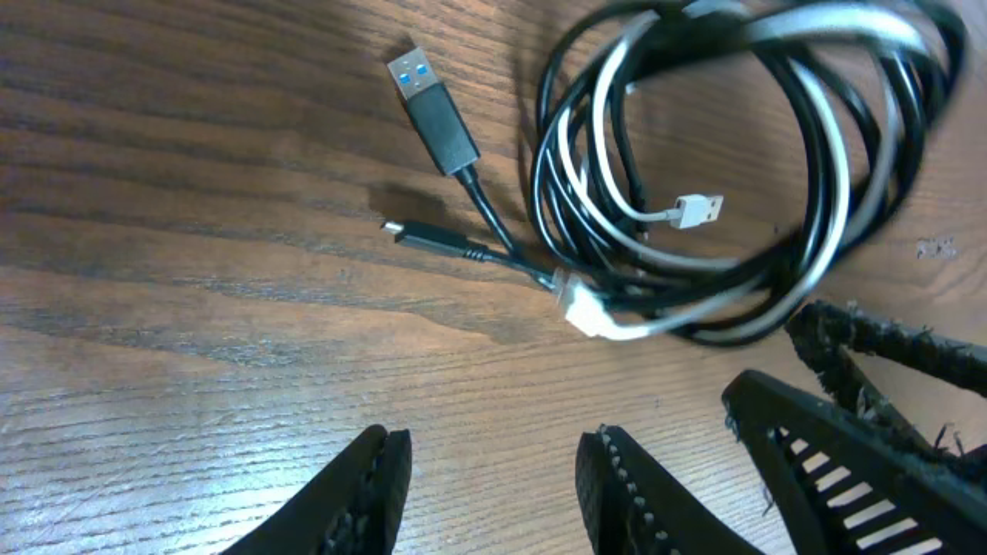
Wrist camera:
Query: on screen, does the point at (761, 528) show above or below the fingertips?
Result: In the image, the point at (761, 528) is below the fingertips.
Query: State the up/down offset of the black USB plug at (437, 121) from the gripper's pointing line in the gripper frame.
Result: Move 46 millimetres up.
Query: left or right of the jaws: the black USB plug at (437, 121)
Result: Going by the photo, left.
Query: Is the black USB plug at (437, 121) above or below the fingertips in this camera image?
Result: In the camera image, the black USB plug at (437, 121) is above the fingertips.
